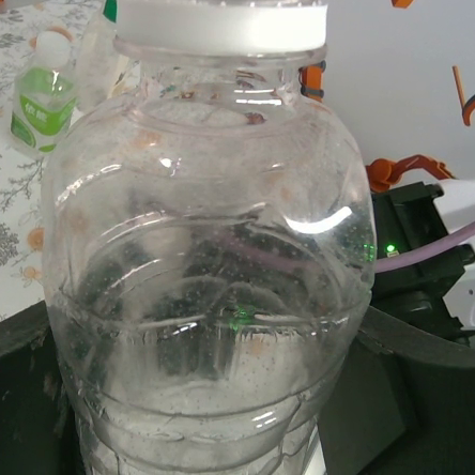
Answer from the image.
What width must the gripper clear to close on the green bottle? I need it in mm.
63 mm
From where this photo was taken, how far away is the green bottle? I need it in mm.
448 mm
